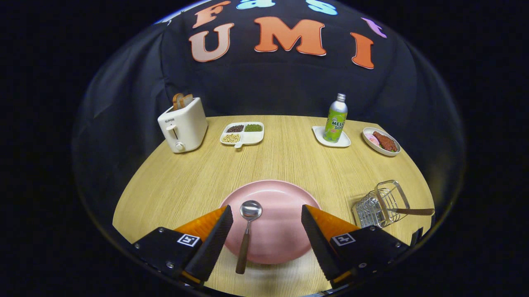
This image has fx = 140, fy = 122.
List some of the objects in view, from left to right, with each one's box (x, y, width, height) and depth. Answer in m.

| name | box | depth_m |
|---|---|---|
| white toaster | [158, 97, 50, 56] | 0.353 |
| white divided plate | [220, 122, 44, 26] | 0.448 |
| pink plate | [221, 180, 99, 84] | 0.202 |
| spoon with wooden handle | [236, 200, 26, 74] | 0.240 |
| white divided plate | [312, 126, 39, 21] | 0.441 |
| green bottle | [323, 93, 25, 50] | 0.354 |

